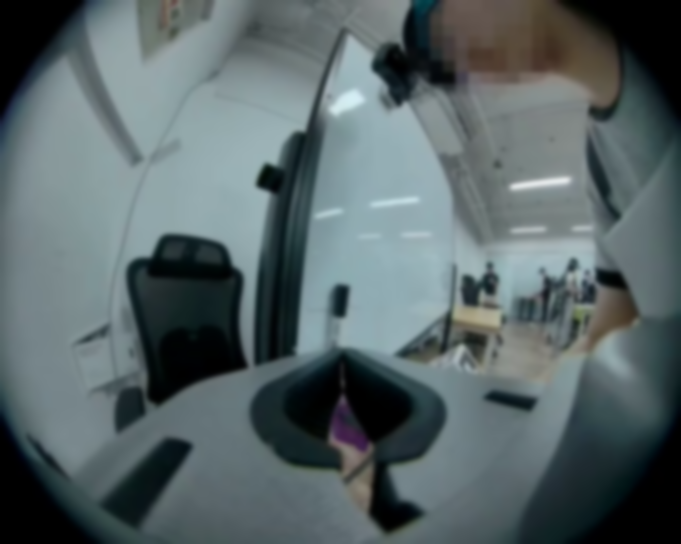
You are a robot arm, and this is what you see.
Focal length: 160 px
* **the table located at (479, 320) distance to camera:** 940 mm
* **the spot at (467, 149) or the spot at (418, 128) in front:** The spot at (418, 128)
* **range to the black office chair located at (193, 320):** 542 mm
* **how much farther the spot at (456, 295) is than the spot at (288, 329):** 2853 mm
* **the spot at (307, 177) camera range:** 152 mm
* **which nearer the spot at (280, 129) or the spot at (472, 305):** The spot at (280, 129)
